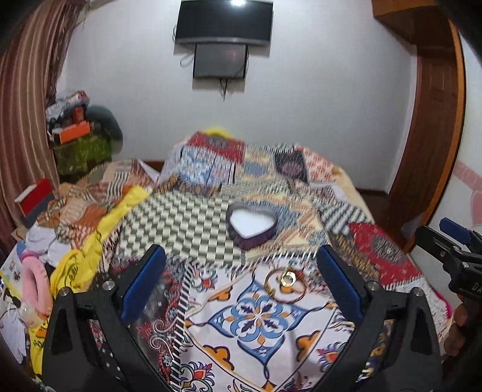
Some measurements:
Input: For my lab report, what is the width of the heart-shaped purple box? I need it in millimeters. Tell me briefly.
Output: 90 mm, roughly.
Input: distance the heart-shaped purple box at (250, 225) and the patchwork bedspread at (248, 334)
I need it in millimeters. Tell me briefly.
Output: My estimate is 209 mm.
Input: Depth reading at the patchwork bedspread at (248, 334)? I need it in millimeters. Tell me briefly.
Output: Maybe 153 mm.
